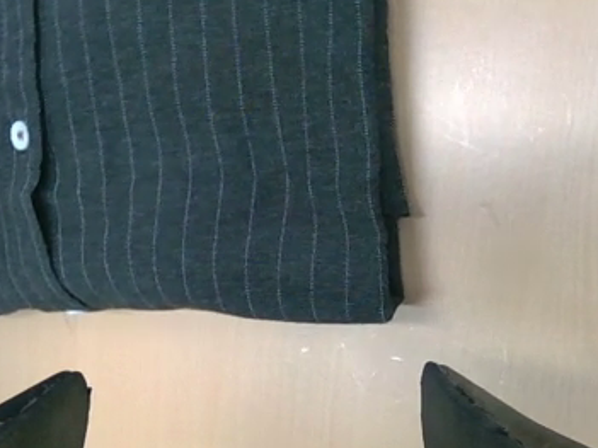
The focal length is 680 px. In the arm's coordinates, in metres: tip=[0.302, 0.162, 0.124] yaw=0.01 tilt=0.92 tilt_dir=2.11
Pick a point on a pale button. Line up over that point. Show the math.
Pale button: pixel (21, 137)
Where the gripper would land: (416, 324)
Error right in the image ~ -0.149 m
Error up in the image ~ 0.069 m
Image right, in the arm's axes = (cos(yaw), sin(yaw)) = (cos(0.01), sin(0.01)) = (1.000, 0.010)
Image up, in the arm's axes = (-sin(yaw), cos(yaw)) = (-0.010, 1.000)
Move = error right * image right + error up * image up = -0.149 * (1.000, 0.010) + 0.069 * (-0.010, 1.000) = (-0.150, 0.068) m
Target = tip + move = (0.302, 0.162) + (-0.150, 0.068) = (0.152, 0.230) m
Distance to move = sqrt((-0.150)**2 + 0.068**2) = 0.165 m
Lined up before the move (within 0.02 m)? 0.165 >= 0.02, so no
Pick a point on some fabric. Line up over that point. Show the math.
Fabric: pixel (179, 40)
Where the gripper would land: (416, 324)
Error right in the image ~ -0.075 m
Error up in the image ~ 0.098 m
Image right, in the arm's axes = (cos(yaw), sin(yaw)) = (cos(0.01), sin(0.01)) = (1.000, 0.010)
Image up, in the arm's axes = (-sin(yaw), cos(yaw)) = (-0.010, 1.000)
Move = error right * image right + error up * image up = -0.075 * (1.000, 0.010) + 0.098 * (-0.010, 1.000) = (-0.076, 0.097) m
Target = tip + move = (0.302, 0.162) + (-0.076, 0.097) = (0.226, 0.259) m
Distance to move = sqrt((-0.076)**2 + 0.097**2) = 0.123 m
Lined up before the move (within 0.02 m)? 0.123 >= 0.02, so no
